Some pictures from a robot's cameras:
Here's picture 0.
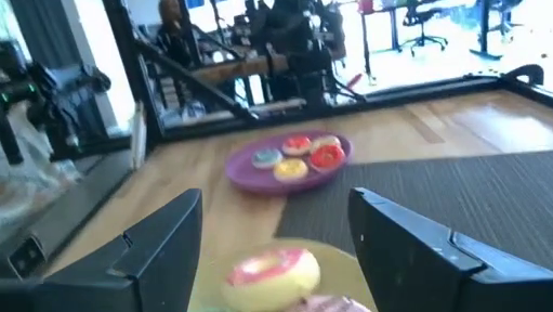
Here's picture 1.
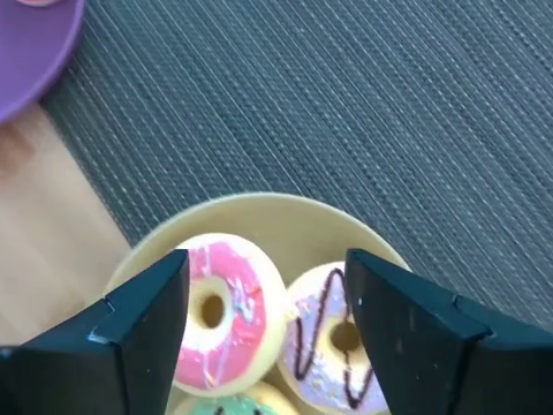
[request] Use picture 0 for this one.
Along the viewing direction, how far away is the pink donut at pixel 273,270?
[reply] Roughly 10.8 inches.
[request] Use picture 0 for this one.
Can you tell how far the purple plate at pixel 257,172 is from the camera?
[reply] Roughly 21.4 inches.
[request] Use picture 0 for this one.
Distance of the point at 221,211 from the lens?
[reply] Roughly 18.6 inches.
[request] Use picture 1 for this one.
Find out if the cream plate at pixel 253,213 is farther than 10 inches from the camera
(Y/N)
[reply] N.
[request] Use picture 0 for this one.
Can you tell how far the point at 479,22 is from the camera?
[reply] Roughly 149.0 inches.
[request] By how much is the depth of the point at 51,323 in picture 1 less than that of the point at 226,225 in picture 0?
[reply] 8.6 inches.
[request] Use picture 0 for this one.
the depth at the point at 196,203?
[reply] Roughly 3.7 inches.
